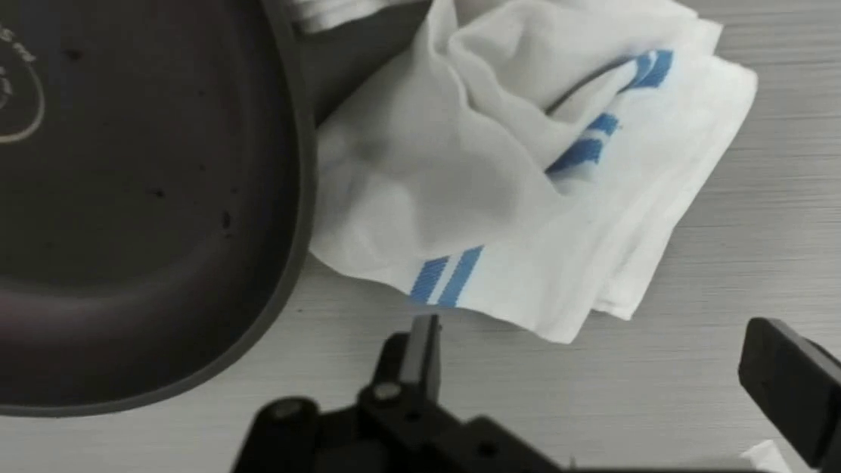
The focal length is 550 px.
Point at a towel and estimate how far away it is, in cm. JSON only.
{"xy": [522, 150], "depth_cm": 23.9}
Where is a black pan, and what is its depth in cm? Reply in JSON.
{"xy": [159, 142], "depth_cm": 26.1}
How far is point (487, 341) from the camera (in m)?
0.328
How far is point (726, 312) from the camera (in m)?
0.317
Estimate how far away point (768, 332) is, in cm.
15.0
